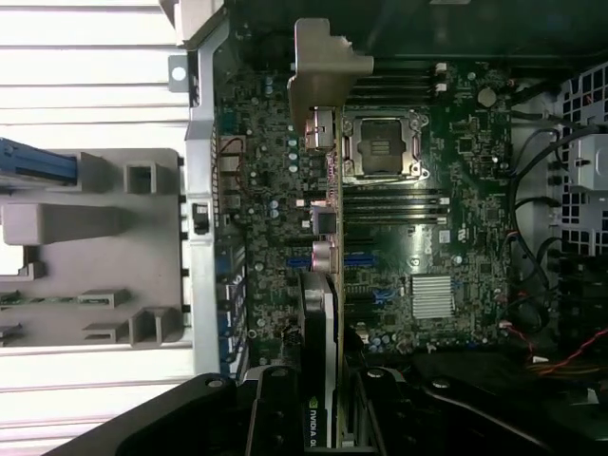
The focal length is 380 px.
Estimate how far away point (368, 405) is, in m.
0.090
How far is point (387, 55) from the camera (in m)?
0.381
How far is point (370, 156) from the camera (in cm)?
38.8
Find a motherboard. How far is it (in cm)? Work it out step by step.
Pixel: (423, 173)
Edge pixels: (361, 86), (372, 352)
Span in the image = sqrt((372 - 361)^2 + (352 - 86)^2) = 266 px
Actual span ≈ 27.7 cm
Distance from the camera = focal length * actual span / span in the image = 380 * 27.7 / 266 = 39.6 cm
